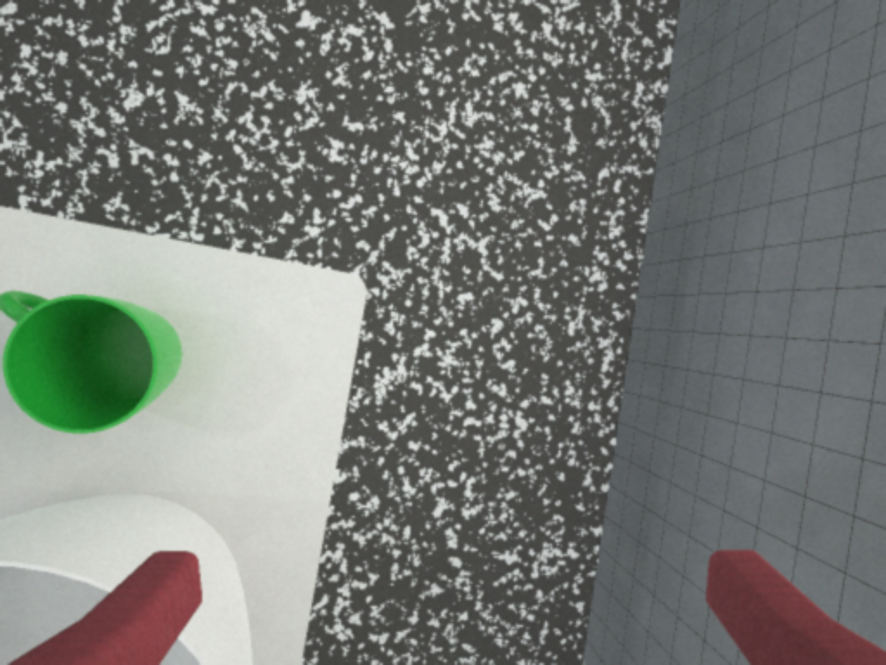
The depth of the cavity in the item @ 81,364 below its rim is 3 in.
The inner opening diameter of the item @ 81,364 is 3 in.
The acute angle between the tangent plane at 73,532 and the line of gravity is 6 deg.
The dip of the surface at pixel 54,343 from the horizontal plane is 85 deg.
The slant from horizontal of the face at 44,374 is 86 deg.
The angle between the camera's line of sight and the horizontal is 79 deg.
